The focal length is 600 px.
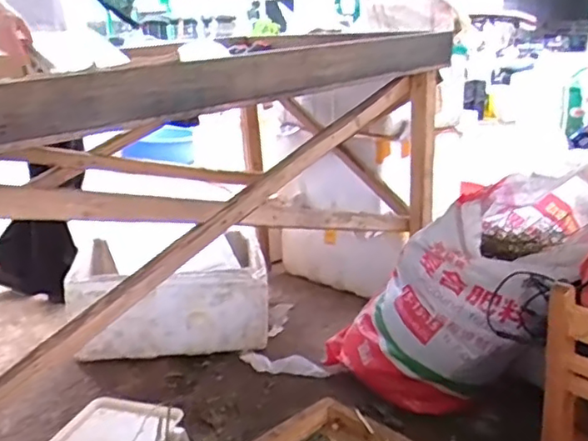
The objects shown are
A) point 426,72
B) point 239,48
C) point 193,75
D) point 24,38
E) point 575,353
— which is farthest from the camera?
point 239,48

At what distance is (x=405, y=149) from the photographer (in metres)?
1.84

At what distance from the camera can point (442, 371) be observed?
4.553ft

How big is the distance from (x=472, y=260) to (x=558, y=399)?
367mm

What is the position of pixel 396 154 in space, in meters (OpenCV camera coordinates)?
(0.317, -0.204, 1.866)

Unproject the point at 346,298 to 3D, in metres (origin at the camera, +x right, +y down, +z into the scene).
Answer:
(0.191, 0.279, 2.177)

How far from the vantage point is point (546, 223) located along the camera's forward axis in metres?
1.45

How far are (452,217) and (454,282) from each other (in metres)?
0.14

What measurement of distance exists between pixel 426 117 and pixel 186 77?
0.76 metres

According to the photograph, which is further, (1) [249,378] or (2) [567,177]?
(1) [249,378]

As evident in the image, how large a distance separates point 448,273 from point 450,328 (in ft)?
0.45

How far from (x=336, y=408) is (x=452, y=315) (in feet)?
1.50

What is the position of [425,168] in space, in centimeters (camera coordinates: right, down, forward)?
(36.4, -14.3, 166.4)

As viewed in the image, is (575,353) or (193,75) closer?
(575,353)

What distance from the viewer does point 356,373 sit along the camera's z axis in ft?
5.12

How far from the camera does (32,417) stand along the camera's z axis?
1499 mm

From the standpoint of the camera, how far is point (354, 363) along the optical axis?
1555 millimetres

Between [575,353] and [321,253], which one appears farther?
[321,253]

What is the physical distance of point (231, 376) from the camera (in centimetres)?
167.7

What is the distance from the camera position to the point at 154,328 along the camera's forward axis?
1.70 m

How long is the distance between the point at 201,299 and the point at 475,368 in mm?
769

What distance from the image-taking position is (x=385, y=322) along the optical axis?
1.48m

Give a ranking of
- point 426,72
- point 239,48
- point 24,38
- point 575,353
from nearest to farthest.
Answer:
point 575,353
point 24,38
point 426,72
point 239,48
